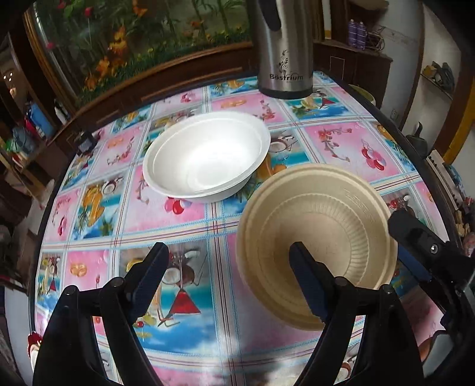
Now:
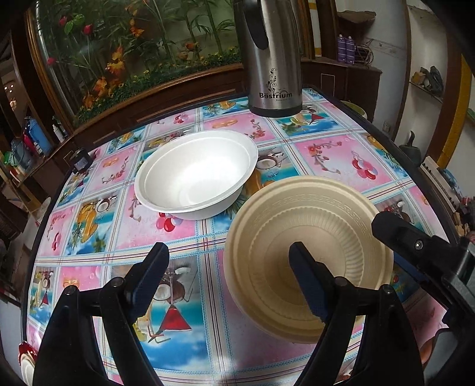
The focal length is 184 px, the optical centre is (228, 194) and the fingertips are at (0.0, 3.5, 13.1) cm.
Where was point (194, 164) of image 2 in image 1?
[202, 146]
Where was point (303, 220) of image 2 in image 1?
[312, 207]
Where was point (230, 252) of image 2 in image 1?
[242, 239]
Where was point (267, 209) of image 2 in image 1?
[278, 195]
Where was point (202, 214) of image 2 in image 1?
[211, 198]
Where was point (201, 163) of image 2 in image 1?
[210, 144]
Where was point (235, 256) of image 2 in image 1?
[247, 243]
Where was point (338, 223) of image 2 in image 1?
[346, 212]
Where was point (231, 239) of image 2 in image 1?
[243, 226]
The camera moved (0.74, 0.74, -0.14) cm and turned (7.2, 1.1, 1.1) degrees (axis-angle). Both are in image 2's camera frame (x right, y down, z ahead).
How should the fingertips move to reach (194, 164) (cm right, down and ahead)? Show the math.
In image 1: (202, 146)
Lens distortion: small
Corrected for the turn = (202, 146) rotated by (-7.2, -1.1, -1.1) degrees = (198, 170)
Shift in y = 170 - 164 = 6 px, too small to triangulate
Depth ≈ 26.3 cm
Right of the camera ≈ -5.0 cm
Down from the camera ≈ -4.4 cm
Offset = (right, down, depth) - fingertips = (-5.0, -4.4, 26.3) - (0.0, 3.5, 13.1) = (-5.0, -7.9, 13.2) cm
Between the fingers? no
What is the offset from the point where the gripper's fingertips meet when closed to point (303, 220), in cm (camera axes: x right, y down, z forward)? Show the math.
In image 1: (312, 207)
Lens distortion: small
Corrected for the turn = (312, 207) rotated by (-7.2, -1.1, -1.1) degrees = (310, 229)
Shift in y = 229 - 220 = 9 px, too small to triangulate
Depth ≈ 17.7 cm
Right of the camera ≈ 7.8 cm
Down from the camera ≈ 2.7 cm
Offset = (right, down, depth) - fingertips = (7.8, 2.7, 17.7) - (0.0, 3.5, 13.1) = (7.8, -0.8, 4.6) cm
Between the fingers? no
